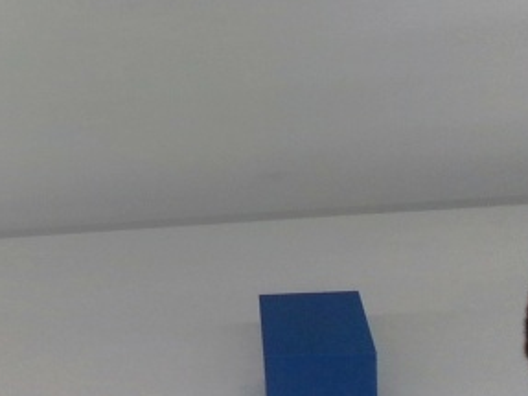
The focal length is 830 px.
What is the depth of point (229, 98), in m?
0.605
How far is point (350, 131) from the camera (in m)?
0.612
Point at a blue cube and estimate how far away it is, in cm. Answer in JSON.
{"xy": [319, 341], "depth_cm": 37.2}
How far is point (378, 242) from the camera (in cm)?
54.5
